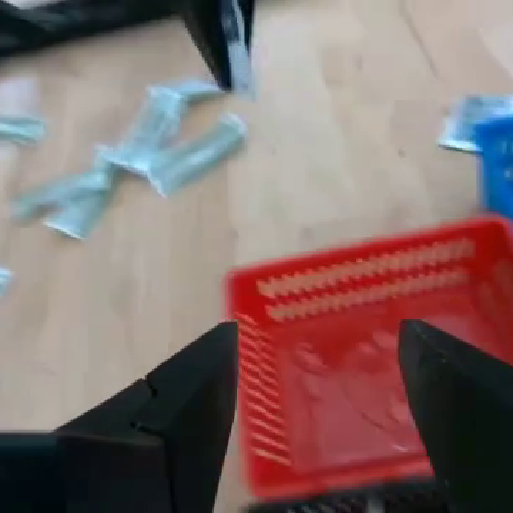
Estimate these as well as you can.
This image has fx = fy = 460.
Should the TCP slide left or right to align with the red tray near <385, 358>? Compared with the jaws, the red tray near <385, 358> is off to the right.
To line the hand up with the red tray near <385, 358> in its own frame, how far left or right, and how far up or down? To line the gripper up with the red tray near <385, 358> in its own frame, it should move 5 centimetres right and 9 centimetres down.
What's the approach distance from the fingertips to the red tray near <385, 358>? The remaining forward travel before the fingers are even with the red tray near <385, 358> is 13 centimetres.
